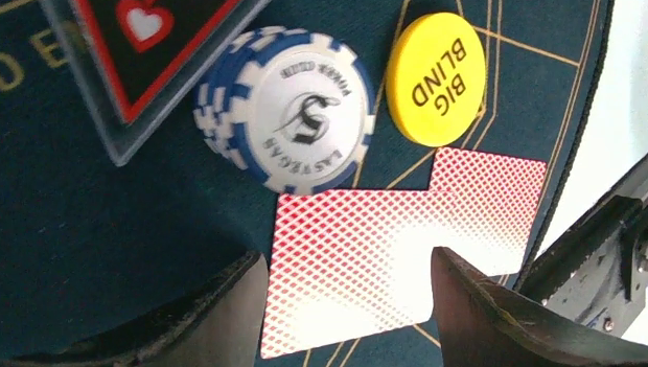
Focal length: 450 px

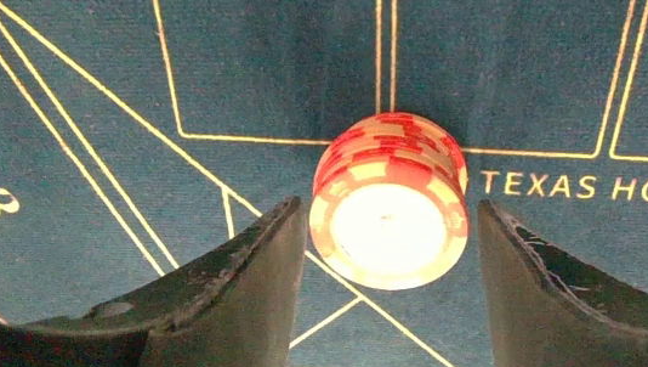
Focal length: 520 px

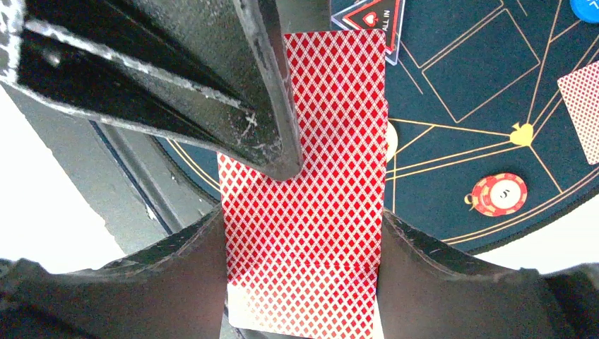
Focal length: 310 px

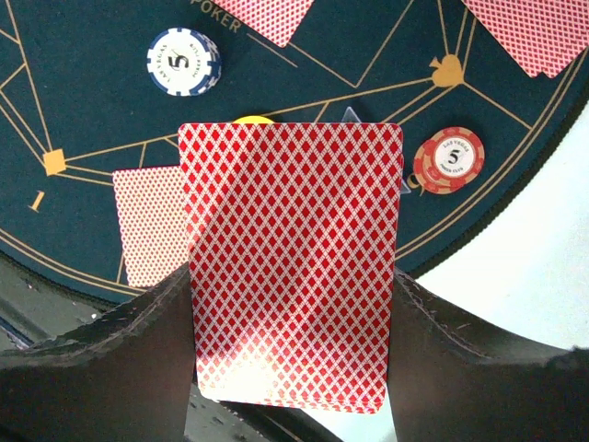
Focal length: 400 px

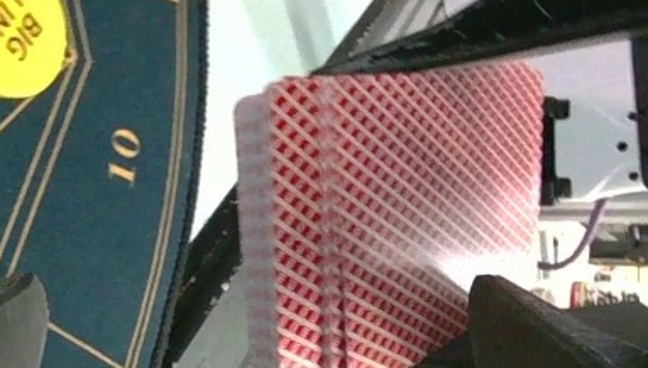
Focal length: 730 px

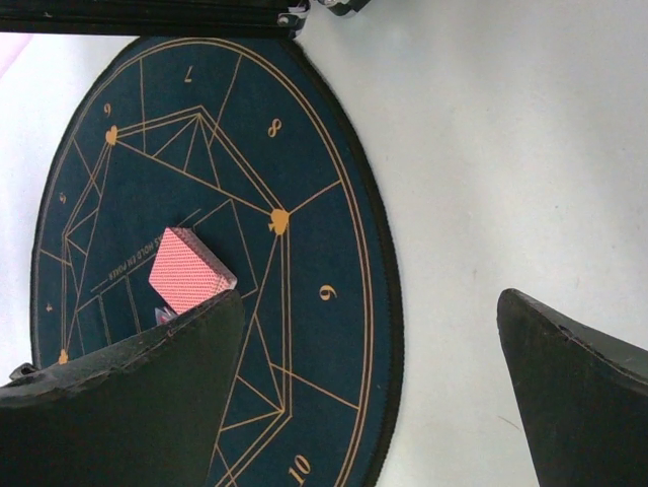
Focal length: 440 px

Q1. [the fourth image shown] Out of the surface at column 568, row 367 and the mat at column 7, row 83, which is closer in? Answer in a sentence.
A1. It looks like the surface at column 568, row 367 is nearer.

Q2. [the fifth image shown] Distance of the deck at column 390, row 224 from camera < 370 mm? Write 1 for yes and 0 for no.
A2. 1

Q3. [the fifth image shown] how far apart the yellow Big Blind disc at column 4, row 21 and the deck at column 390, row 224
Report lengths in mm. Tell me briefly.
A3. Around 161 mm, point to point.

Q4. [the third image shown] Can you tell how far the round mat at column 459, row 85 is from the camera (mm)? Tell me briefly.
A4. Estimated at 281 mm.

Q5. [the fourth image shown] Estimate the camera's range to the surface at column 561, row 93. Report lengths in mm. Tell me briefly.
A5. Around 270 mm.

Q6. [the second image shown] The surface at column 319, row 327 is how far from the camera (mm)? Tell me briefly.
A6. Depth: 197 mm.

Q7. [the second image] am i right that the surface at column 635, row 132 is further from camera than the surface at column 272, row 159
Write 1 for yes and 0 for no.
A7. 0

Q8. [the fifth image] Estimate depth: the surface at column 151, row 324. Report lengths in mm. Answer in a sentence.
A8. It's about 313 mm away.

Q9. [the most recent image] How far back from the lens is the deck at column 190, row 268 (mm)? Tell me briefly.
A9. Approximately 415 mm.

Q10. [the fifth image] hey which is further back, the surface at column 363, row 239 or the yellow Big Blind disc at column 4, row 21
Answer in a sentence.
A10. The yellow Big Blind disc at column 4, row 21 is deeper.

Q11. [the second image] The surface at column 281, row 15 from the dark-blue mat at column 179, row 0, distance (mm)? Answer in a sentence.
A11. It's about 27 mm.

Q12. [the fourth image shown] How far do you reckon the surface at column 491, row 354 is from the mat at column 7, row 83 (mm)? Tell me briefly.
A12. Roughly 344 mm in a straight line.

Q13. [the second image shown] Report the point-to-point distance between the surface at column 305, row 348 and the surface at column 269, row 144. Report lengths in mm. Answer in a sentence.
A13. I get 88 mm.

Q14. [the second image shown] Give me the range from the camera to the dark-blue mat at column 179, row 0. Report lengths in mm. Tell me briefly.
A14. Somewhere near 139 mm.

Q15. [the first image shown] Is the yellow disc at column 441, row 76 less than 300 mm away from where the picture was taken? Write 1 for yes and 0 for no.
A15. 1

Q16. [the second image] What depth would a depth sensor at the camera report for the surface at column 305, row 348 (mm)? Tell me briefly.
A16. Looks like 205 mm.

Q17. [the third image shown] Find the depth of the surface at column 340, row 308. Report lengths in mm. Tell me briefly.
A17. Around 123 mm.

